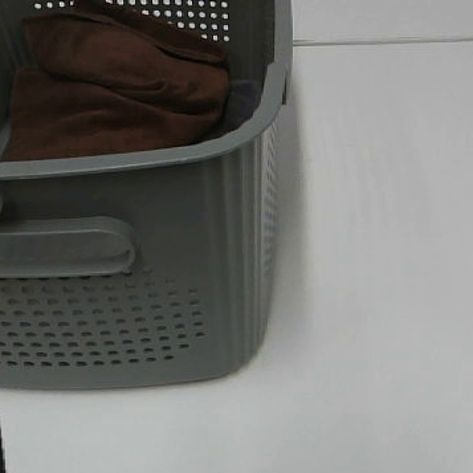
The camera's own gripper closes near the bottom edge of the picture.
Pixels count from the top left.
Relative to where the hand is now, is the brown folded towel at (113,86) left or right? left
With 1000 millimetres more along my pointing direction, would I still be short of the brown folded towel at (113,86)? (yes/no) No.
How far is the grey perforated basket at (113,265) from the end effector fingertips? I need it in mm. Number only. 186
